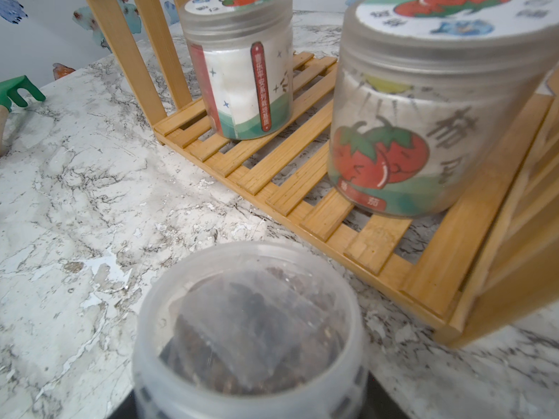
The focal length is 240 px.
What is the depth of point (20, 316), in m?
0.169
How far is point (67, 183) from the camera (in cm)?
25.7
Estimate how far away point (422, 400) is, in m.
0.110
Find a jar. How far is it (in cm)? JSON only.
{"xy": [237, 33], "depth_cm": 15.5}
